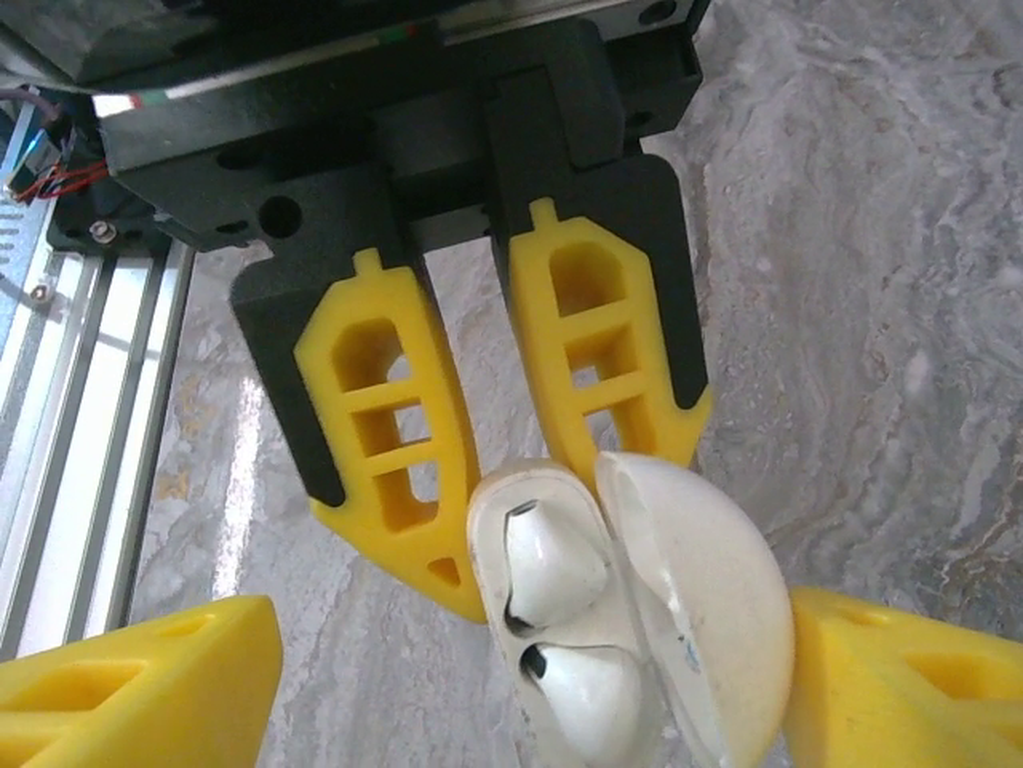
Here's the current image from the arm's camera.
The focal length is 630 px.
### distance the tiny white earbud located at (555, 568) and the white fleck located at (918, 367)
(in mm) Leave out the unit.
392

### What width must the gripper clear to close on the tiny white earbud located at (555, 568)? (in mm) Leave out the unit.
14

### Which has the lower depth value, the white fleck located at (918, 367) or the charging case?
charging case

